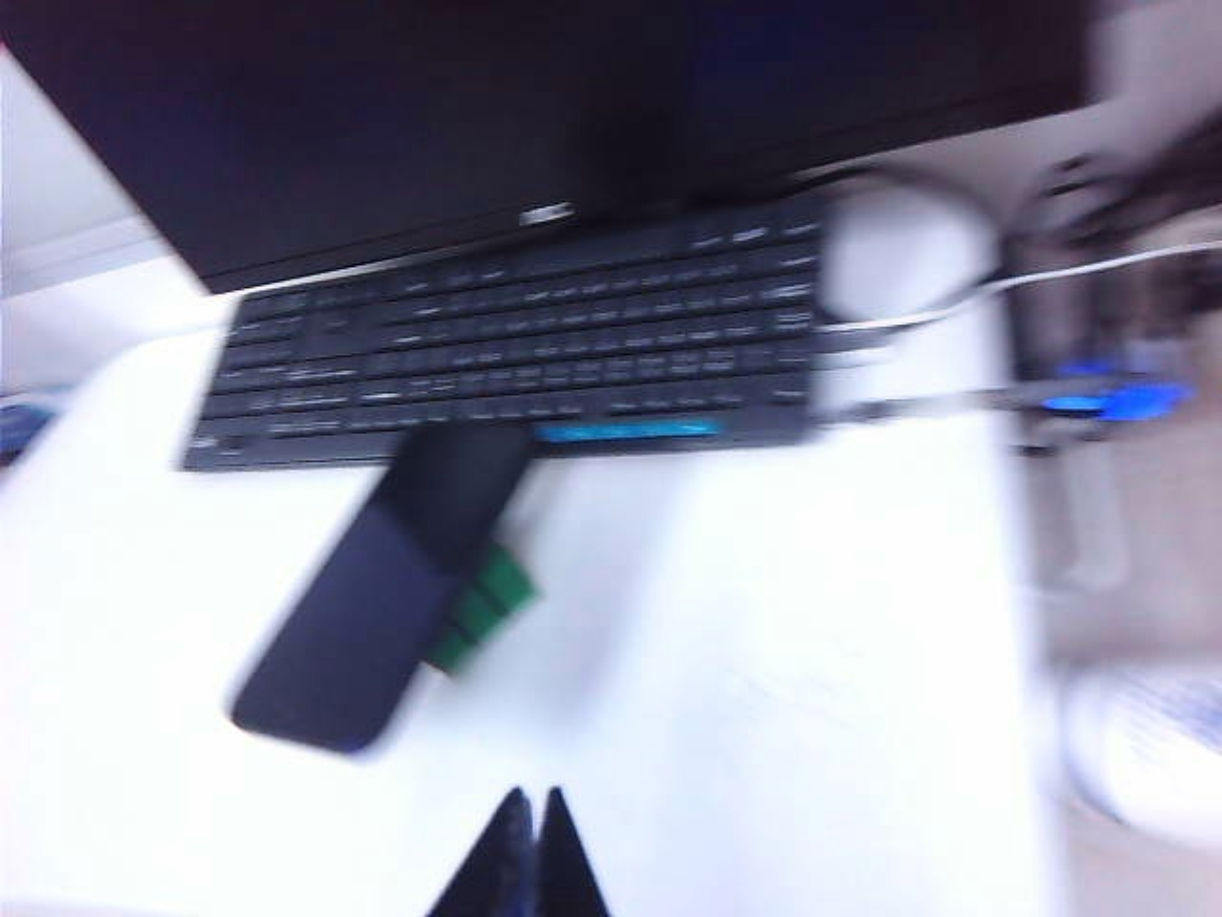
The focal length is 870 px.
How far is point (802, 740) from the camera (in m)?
0.329
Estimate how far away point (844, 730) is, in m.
0.326
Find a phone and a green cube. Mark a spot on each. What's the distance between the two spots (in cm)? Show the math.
Phone: pixel (384, 583), depth ≈ 36.9 cm
Green cube: pixel (491, 591), depth ≈ 40.0 cm
Offset across the image ≈ 4.1 cm
Depth offset = 40.0 - 36.9 = 3.1 cm
Straight-line distance = √(offset across the image² + depth offset²) = √(4.1² + 3.1²) = 5.1 cm
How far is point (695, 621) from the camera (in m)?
0.380
